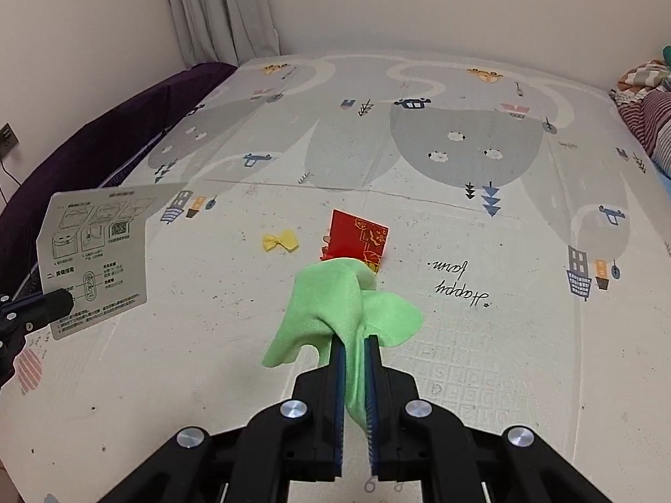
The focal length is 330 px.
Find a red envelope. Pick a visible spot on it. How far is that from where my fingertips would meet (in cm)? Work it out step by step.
Where the fingertips would meet: at (356, 354), depth: about 12.9 cm
Red envelope: at (357, 238), depth: about 49.1 cm
Forward = object depth - fingertip depth = 49.1 - 12.9 = 36.2 cm
Right of the fingertips: about 0.5 cm
Down from the fingertips: about -7.3 cm
Straight-line distance = sqrt(forward^2 + right^2 + down^2) = sqrt(36.2^2 + 0.5^2 + (-7.3)^2) = 36.9 cm
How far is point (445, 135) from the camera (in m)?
0.717
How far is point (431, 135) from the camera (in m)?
0.720
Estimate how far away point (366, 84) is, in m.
0.922
